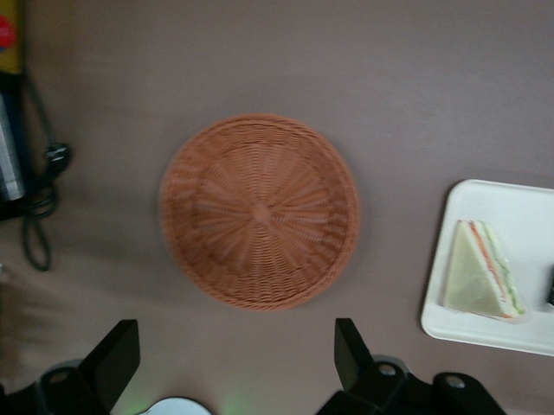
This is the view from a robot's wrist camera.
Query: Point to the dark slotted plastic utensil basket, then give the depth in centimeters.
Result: This photo doesn't show any dark slotted plastic utensil basket.
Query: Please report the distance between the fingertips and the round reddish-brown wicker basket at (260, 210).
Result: 37.2 cm
